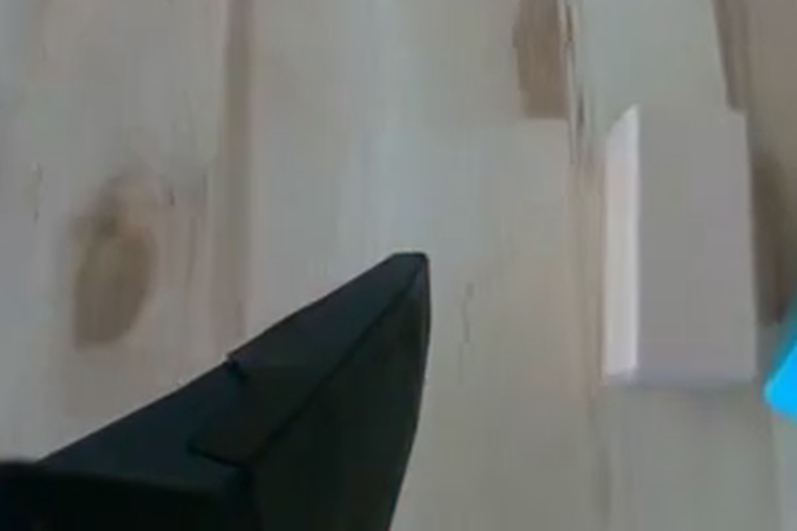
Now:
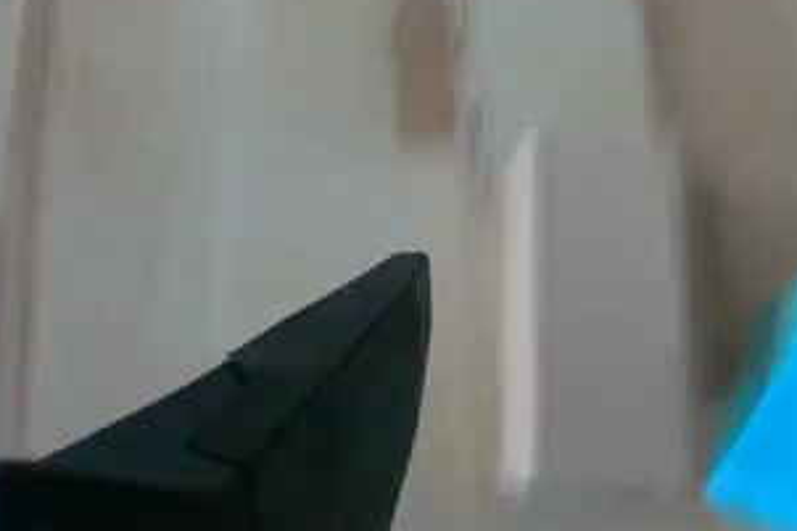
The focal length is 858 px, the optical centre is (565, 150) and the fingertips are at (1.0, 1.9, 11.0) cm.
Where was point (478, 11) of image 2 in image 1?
[584, 18]
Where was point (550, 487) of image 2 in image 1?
[644, 382]
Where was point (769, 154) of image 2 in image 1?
out of view
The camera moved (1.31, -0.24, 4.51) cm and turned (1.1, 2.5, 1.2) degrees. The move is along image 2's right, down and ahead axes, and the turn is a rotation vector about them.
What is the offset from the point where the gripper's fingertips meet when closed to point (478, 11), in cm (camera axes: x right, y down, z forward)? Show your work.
Match in image 1: (584, 18)
Lens distortion: small
Corrected for the turn = (584, 18) rotated by (-1.1, -2.5, -1.2) degrees = (544, 35)
Disparity in x = 544 - 478 = 66 px
Pixels from centre = 544 - 565 = -21 px
Depth = (focal length * move right - pixels from centre * move ahead) / disparity = (858 * 1.31 - (-21) * 4.51) / 66 = (1123.98 - (-94.71)) / 66 = 1218.69 / 66 = 18.5 cm
Right of the camera = (x - centre x) * depth / focal length = (478 - 565) * 18.5 / 858 = -1.9 cm
Down from the camera = (y - centre y) * depth / focal length = (11 - 150) * 18.5 / 858 = -3.0 cm
Offset = (right, down, depth) - fingertips = (-1.9, -3.0, 18.5) - (1.0, 1.9, 11.0) = (-2.9, -4.9, 7.5) cm
Would the fingertips close on that exact spot? no
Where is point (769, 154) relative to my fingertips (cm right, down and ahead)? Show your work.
Match in image 1: out of view, so can't triangulate
Depth: about 19.1 cm
Right of the camera = (x - centre x) * depth / focal length = (769 - 565) * 19.1 / 858 = 4.5 cm
Down from the camera = (y - centre y) * depth / focal length = (154 - 150) * 19.1 / 858 = 0.1 cm
Offset = (right, down, depth) - fingertips = (4.5, 0.1, 19.1) - (1.0, 1.9, 11.0) = (3.5, -1.8, 8.1) cm
Would the fingertips close on that exact spot? no
